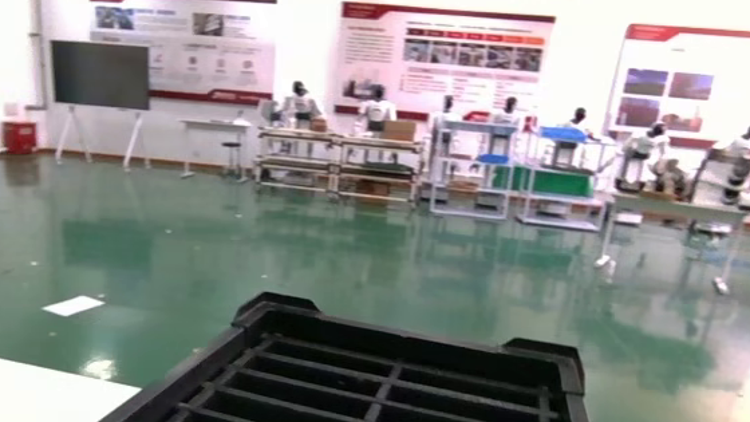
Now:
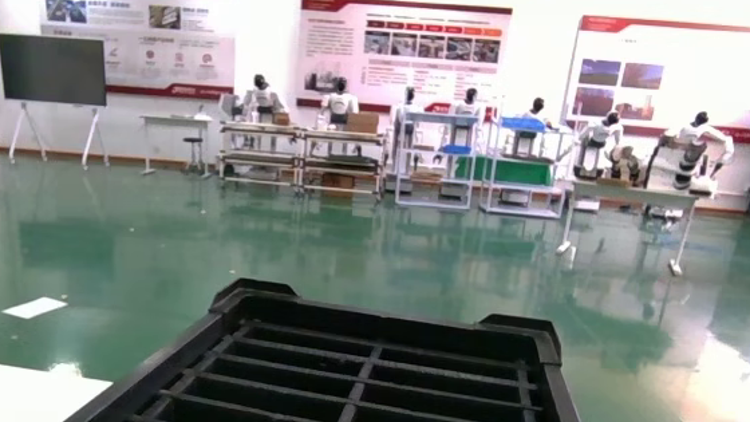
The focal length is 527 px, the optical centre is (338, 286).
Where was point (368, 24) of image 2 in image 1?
[409, 32]
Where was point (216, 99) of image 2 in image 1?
[255, 105]
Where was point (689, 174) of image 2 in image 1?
[738, 189]
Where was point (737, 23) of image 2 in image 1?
out of view
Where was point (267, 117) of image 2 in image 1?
[304, 123]
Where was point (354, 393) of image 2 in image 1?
[370, 414]
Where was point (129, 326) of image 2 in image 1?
[162, 326]
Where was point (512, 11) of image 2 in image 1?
[555, 19]
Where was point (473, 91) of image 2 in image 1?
[513, 100]
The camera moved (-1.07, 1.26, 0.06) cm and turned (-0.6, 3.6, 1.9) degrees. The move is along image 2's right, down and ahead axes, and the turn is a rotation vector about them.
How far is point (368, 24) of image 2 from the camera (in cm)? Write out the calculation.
Same point in image 1: (409, 32)
Lens distortion: small
Corrected for the turn = (409, 32) rotated by (0.6, -3.6, -1.9) degrees = (367, 25)
Disparity in x = 367 - 368 = -1 px, too small to triangulate
Estimated depth ~ 594.0 cm
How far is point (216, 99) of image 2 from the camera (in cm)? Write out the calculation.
Same point in image 1: (255, 105)
Lens distortion: small
Corrected for the turn = (255, 105) rotated by (0.6, -3.6, -1.9) degrees = (214, 100)
Disparity in x = 214 - 216 = -2 px, too small to triangulate
Estimated depth ~ 635.3 cm
